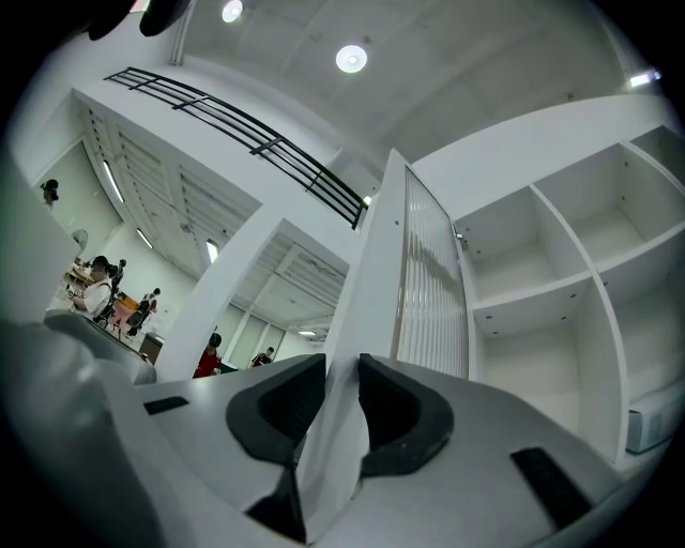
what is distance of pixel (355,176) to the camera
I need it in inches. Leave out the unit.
131.1
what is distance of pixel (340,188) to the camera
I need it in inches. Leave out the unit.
88.9
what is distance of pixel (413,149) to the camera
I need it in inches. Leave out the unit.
125.6
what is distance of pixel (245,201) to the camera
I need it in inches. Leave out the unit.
48.6
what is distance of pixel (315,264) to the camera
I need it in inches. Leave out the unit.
87.1
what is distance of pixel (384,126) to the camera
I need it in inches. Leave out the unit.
109.1
